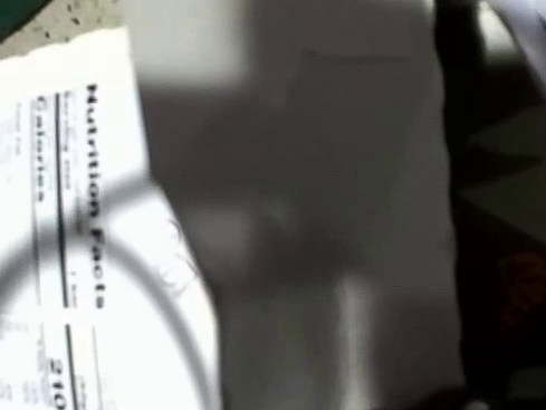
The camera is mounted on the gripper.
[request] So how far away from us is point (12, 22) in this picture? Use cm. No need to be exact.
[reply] The depth is 32 centimeters.
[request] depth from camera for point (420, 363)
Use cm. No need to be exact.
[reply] I'd estimate 14 centimeters.
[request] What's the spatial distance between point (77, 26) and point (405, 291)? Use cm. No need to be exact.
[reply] Straight line: 21 centimeters.
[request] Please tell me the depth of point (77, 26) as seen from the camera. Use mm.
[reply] About 309 millimeters from the camera.
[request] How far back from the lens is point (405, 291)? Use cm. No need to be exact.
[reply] 14 centimeters or so.
